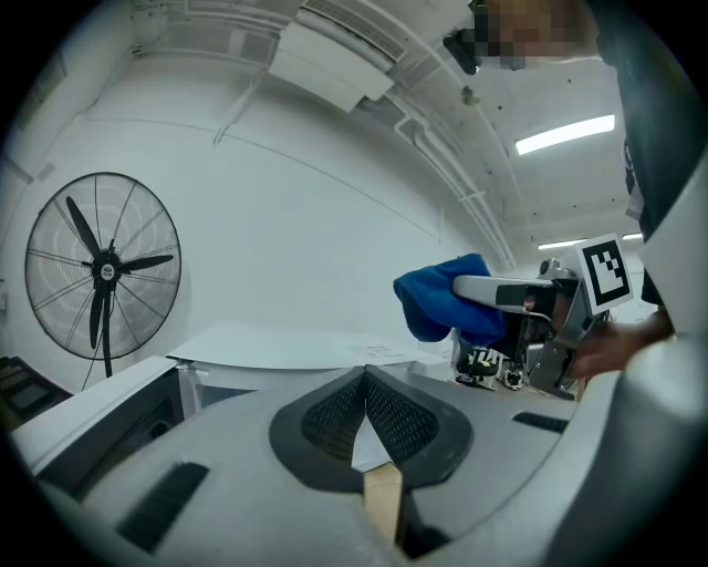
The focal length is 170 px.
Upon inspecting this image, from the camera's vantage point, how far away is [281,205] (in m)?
1.056

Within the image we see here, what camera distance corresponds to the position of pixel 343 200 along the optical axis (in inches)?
52.73

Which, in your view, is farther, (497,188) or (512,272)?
(512,272)

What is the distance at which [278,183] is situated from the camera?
104.0 cm

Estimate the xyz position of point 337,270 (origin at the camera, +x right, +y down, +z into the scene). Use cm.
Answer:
(-16.4, -10.0, 128.0)

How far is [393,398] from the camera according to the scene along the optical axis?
0.247ft

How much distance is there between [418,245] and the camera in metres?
1.871

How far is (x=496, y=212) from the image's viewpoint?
279.8 cm

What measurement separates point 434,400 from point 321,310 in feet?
3.873

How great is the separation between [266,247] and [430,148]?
1.847 metres

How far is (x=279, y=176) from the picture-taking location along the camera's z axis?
1.043 meters

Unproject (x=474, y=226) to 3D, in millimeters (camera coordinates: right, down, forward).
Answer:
(2373, -1185, 2971)

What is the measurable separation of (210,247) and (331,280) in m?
0.841

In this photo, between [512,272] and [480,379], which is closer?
[480,379]

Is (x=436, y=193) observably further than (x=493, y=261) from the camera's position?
No

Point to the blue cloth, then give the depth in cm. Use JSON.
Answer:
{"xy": [443, 302], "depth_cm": 16.7}

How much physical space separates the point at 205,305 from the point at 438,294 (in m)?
1.182

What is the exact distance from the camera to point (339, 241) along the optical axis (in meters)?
1.300
